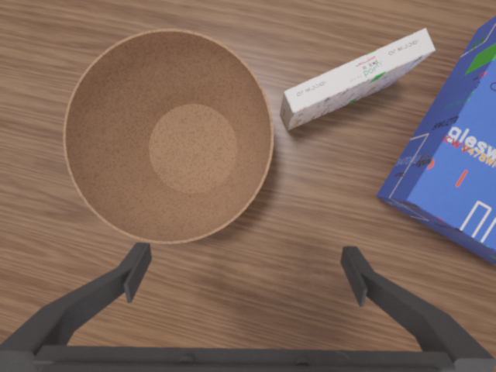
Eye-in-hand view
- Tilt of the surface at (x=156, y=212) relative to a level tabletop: 64°
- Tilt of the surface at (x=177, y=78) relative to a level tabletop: 62°
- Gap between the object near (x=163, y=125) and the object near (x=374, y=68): 1.5 centimetres
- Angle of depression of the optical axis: 86°
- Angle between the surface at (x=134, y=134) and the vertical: 33°
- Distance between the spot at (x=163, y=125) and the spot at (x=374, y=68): 21.9 centimetres
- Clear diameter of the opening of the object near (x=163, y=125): 17.2 centimetres
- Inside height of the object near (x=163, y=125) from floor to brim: 8.7 centimetres
